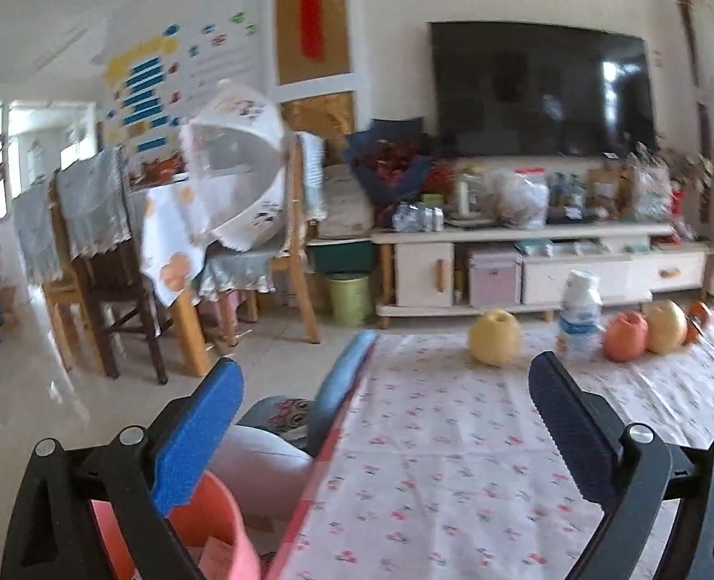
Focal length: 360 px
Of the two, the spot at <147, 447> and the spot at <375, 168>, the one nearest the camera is the spot at <147, 447>.
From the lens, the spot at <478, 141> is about 151 centimeters away.
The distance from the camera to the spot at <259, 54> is 162 centimeters.
